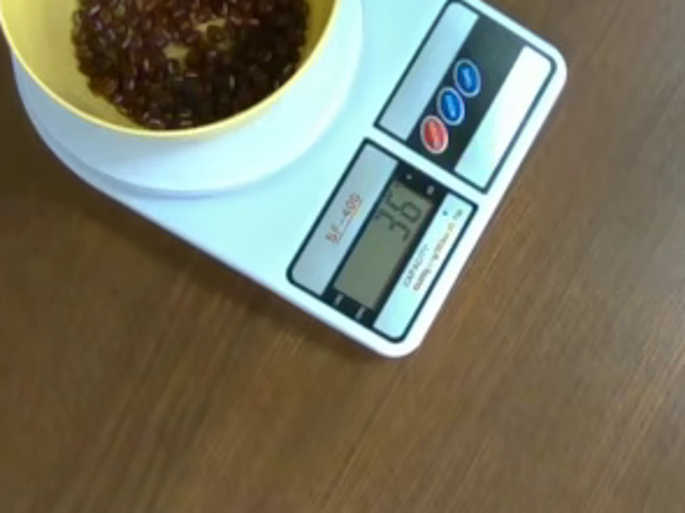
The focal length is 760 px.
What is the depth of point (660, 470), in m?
0.321
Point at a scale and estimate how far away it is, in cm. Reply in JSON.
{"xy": [337, 196], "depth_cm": 31.1}
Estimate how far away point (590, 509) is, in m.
0.318
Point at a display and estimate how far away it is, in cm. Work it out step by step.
Location: (400, 214)
Edges: (353, 298), (414, 191)
Size in the image = √((414 - 353)² + (298 - 191)²) = 123 px
True size ≈ 5.1 cm
Distance from the camera = focal length × true size / size in the image = 760 × 5.1 / 123 = 31.5 cm
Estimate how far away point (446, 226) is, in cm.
31.6
